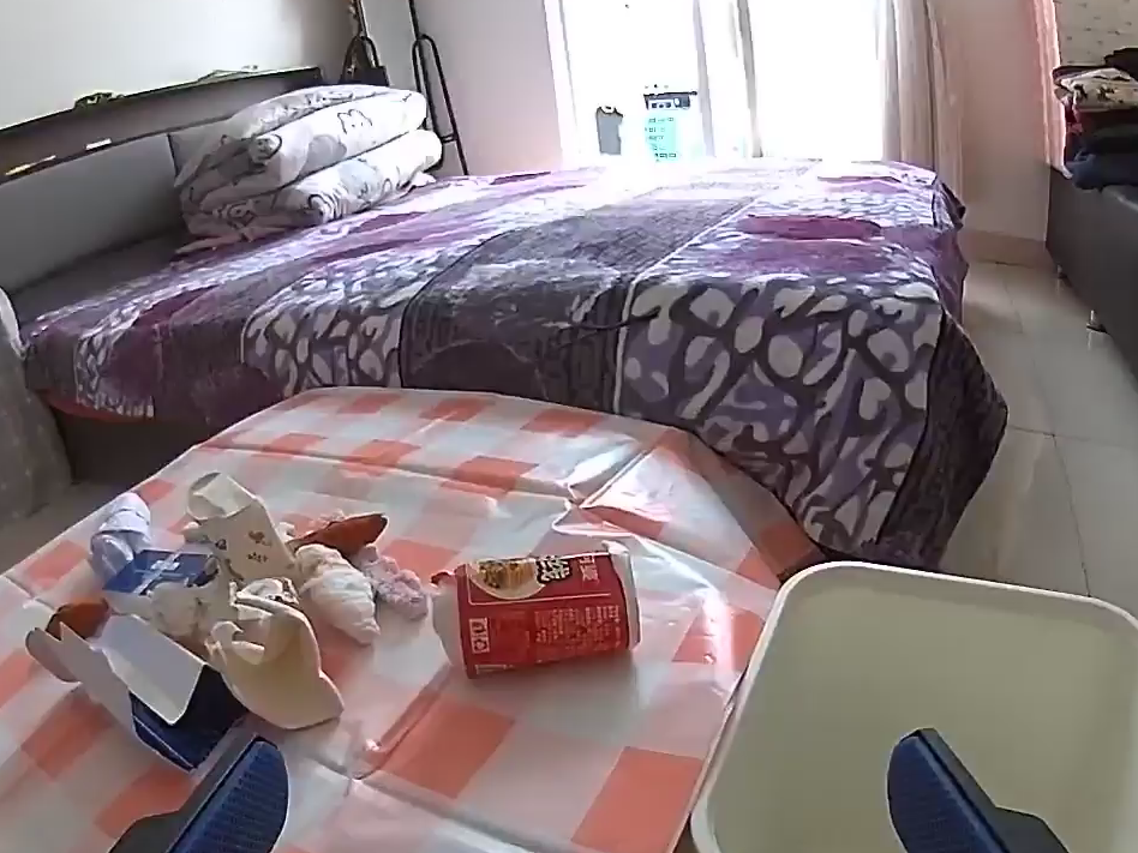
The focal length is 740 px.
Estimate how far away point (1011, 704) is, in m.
0.39
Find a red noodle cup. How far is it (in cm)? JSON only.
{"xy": [534, 611], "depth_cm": 35.5}
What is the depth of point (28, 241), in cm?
139.3
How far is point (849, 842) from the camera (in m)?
0.47
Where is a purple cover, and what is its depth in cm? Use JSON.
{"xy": [774, 313], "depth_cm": 60.2}
